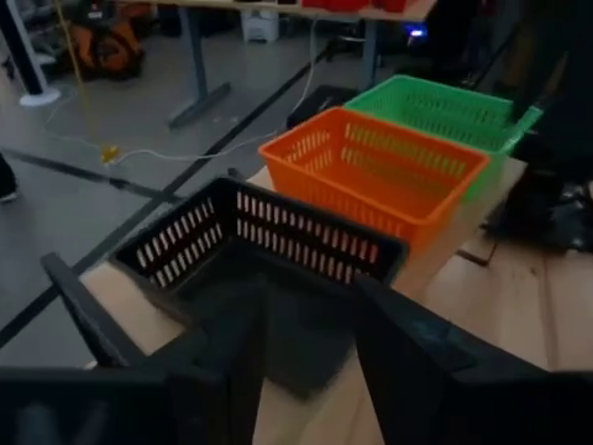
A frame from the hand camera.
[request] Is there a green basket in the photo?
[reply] Yes, there is.
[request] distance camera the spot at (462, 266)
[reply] about 0.51 m
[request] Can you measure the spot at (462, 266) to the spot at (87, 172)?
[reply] about 2.24 m
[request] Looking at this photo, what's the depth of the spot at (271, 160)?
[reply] about 0.32 m
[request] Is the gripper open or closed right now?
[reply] The gripper is open, with a gap between its fingers.
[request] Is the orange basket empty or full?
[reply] It looks empty.
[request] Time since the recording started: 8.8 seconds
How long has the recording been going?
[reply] 8.8 seconds
